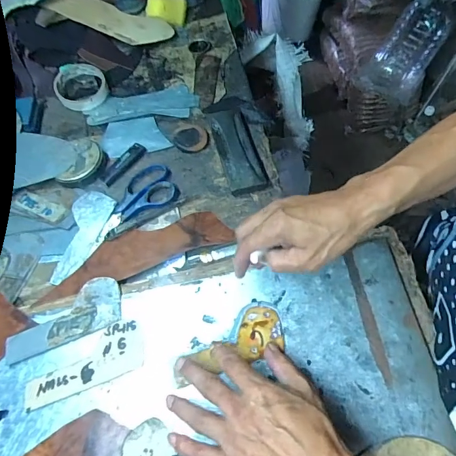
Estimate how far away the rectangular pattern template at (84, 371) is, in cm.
41.7
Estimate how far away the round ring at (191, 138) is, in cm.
60.7
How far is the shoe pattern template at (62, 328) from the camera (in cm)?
44.5
